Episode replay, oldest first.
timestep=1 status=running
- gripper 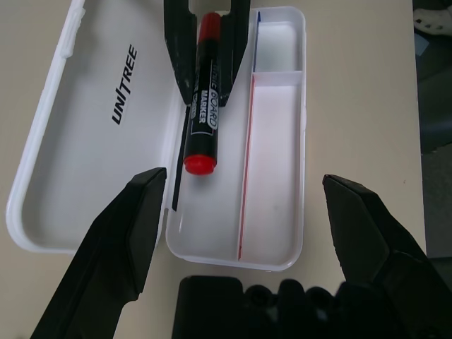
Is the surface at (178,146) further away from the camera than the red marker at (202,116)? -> Yes.
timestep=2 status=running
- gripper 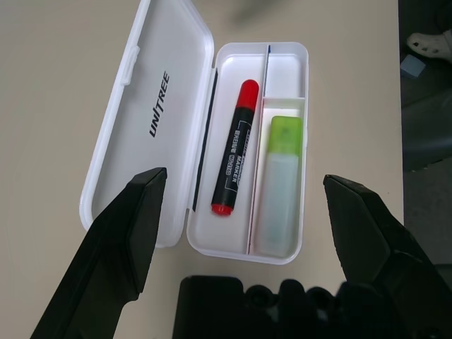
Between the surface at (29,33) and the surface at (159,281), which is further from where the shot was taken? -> That's the surface at (29,33).
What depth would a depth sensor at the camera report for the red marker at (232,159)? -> 22.8 cm or so.
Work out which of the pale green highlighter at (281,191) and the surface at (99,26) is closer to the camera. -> I'd say the pale green highlighter at (281,191).
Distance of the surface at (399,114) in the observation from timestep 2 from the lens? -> The surface at (399,114) in the observation from timestep 2 sits about 23.4 cm away.
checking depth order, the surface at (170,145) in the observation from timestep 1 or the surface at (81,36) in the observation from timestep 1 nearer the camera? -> the surface at (81,36) in the observation from timestep 1
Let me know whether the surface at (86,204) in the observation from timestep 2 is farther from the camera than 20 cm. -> No.
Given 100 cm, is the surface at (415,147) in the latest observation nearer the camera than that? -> Yes.
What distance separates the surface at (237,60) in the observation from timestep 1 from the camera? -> The depth is 16.1 cm.
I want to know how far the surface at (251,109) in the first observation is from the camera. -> I'd estimate 20.9 cm.
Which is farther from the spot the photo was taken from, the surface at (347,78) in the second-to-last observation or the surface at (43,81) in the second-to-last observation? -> My answer is the surface at (43,81) in the second-to-last observation.
